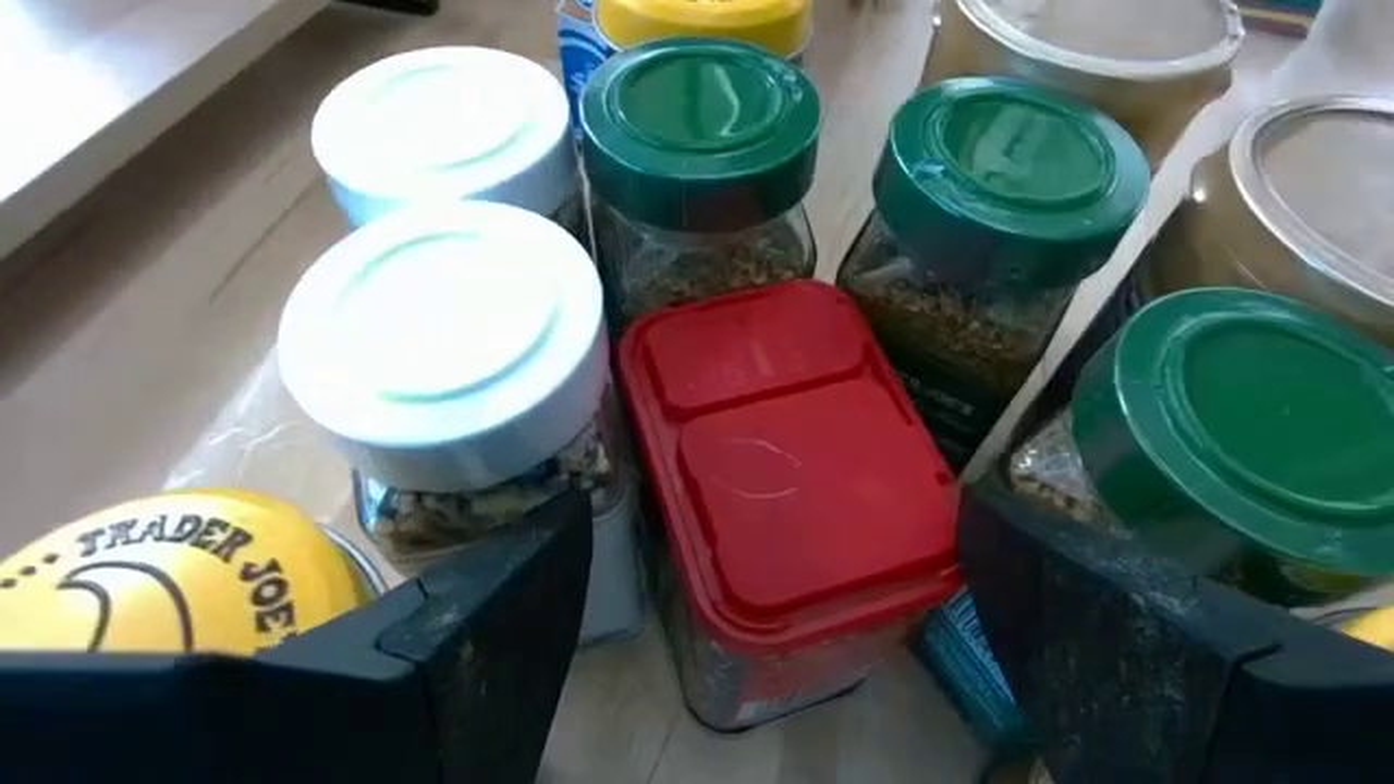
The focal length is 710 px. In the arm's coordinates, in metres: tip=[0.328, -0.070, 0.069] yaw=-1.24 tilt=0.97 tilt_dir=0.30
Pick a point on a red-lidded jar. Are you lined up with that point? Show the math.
Red-lidded jar: pixel (787, 471)
Where the gripper would land if it went straight down: (767, 520)
Error right in the picture ≈ 0.004 m
Error up in the picture ≈ 0.007 m
Picture right, in the arm's axes = (cos(yaw), sin(yaw)) = (cos(-1.24), sin(-1.24)) = (0.325, -0.946)
Picture up, in the arm's axes = (-sin(yaw), cos(yaw)) = (0.946, 0.325)
Move = error right * picture right + error up * picture up = 0.004 * (0.325, -0.946) + 0.007 * (0.946, 0.325) = (0.008, -0.002) m
New position = tip + move = (0.328, -0.070) + (0.008, -0.002) = (0.336, -0.072) m
Distance to move = sqrt(0.008^2 + (-0.002)^2) = 0.008 m
Lined up (within 0.02 m)? 0.008 < 0.02, so yes
